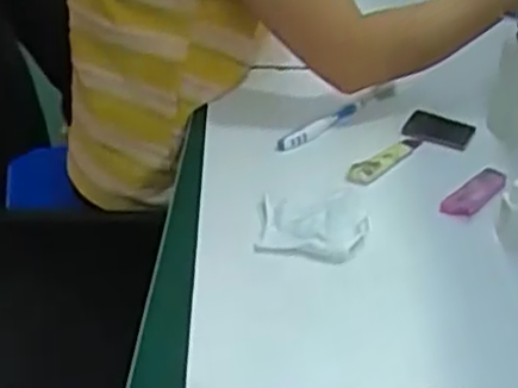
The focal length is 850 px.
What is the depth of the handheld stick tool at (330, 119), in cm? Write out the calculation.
Edges: (277, 149), (395, 87)
Actual size parallel to the image plane ≈ 14.5 cm
Size in pixels = √((395 − 277)² + (149 − 87)²) = 133 px
Distance from the camera = focal length × actual size ÷ size in pixels = 850 × 14.5 ÷ 133 = 92.7 cm
